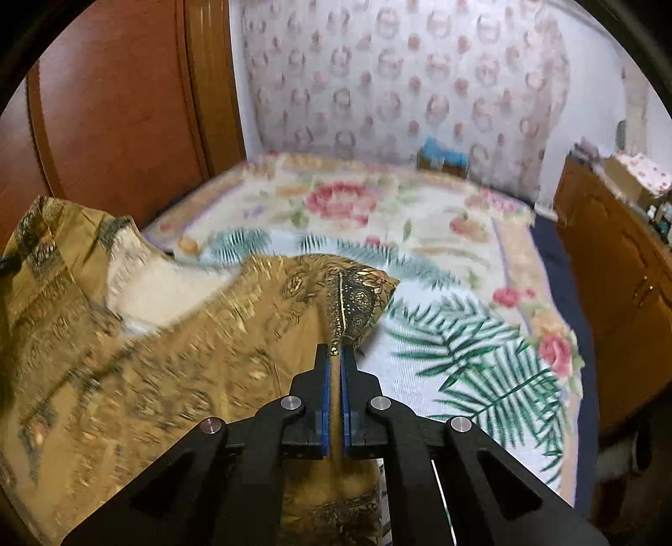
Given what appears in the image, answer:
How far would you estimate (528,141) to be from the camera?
109.6 cm

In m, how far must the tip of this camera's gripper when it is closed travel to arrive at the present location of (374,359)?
0.036

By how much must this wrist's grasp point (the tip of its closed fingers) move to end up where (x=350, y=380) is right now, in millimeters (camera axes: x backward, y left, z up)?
(34, -5, 1)

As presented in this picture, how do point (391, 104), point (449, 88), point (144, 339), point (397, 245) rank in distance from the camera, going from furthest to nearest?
point (391, 104) → point (449, 88) → point (397, 245) → point (144, 339)

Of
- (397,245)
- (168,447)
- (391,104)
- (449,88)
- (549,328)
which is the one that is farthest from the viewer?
(391,104)

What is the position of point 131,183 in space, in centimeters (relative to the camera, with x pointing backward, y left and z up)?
(-70.5, 76.8, 38.9)

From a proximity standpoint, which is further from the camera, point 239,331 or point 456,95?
point 456,95

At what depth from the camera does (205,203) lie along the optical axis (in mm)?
816

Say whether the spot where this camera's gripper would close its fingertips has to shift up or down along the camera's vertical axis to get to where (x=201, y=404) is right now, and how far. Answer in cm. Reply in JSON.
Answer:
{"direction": "down", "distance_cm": 3.0}

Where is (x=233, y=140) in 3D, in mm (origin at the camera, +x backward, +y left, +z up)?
(-1700, 792, 1147)

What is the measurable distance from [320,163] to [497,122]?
115.3cm

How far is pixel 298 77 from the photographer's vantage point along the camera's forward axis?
4.491ft

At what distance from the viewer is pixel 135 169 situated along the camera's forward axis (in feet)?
2.301

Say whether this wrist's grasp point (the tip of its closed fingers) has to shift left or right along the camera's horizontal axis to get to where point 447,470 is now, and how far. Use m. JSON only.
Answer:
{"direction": "right", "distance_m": 0.033}

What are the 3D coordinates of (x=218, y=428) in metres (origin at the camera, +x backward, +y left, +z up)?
(-0.065, 0.035, -0.043)

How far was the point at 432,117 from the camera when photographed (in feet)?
4.294

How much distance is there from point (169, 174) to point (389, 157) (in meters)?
1.350

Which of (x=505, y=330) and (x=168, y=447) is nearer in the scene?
(x=168, y=447)

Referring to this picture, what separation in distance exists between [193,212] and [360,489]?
89.6 cm

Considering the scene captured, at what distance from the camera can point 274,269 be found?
0.198 m

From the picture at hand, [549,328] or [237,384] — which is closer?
[237,384]

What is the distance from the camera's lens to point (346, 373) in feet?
0.327

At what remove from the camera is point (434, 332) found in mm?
169

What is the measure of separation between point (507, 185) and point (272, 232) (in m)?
1.608

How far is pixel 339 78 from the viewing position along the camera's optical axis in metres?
1.309

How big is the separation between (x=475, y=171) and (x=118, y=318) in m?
1.813

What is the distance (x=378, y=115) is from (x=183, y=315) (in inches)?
68.30
